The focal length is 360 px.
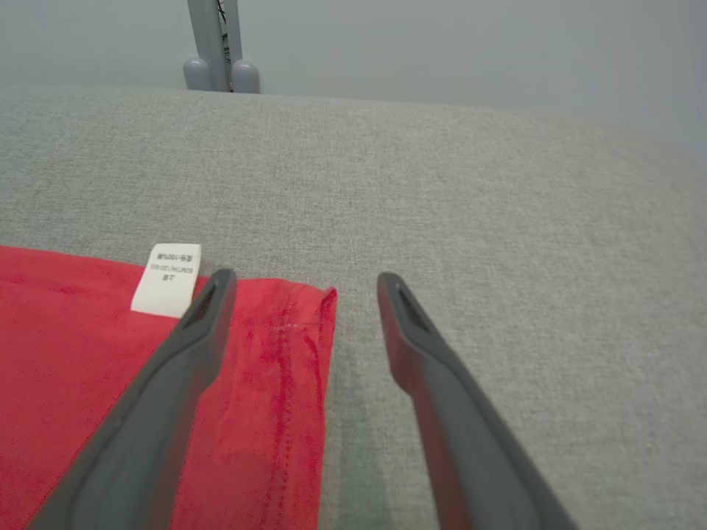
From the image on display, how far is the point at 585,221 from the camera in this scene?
0.717ft

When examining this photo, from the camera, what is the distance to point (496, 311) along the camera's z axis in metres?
0.173

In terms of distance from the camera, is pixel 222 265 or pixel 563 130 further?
pixel 563 130

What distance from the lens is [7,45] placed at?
442 mm

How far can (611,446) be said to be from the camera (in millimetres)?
147

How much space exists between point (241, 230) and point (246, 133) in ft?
0.282

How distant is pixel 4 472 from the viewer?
101 millimetres

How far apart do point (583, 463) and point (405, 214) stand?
0.429 feet

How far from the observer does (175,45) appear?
46.7 centimetres

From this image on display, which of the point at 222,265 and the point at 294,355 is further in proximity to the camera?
the point at 222,265

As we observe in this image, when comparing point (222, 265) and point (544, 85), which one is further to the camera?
point (544, 85)

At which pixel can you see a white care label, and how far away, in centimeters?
(167, 280), 14.2 centimeters

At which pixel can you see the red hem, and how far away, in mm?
(290, 347), 139 mm

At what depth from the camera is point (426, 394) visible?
0.245 ft

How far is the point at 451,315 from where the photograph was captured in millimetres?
167

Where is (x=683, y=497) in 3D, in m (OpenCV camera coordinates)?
(0.123, 0.087, 0.140)

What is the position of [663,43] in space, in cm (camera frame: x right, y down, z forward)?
(40.8, -29.3, 49.2)

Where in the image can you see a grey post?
[214,44]

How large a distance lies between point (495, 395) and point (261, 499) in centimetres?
9.6

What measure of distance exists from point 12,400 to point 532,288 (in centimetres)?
22.3
